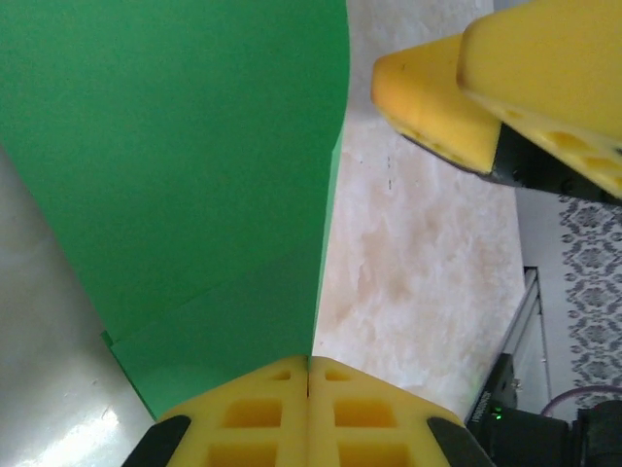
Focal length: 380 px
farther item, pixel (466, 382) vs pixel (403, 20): pixel (466, 382)
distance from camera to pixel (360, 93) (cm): 21.7
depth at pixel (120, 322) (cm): 10.3
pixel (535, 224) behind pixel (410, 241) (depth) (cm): 29.3
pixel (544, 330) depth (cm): 58.8
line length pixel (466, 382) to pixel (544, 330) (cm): 34.9
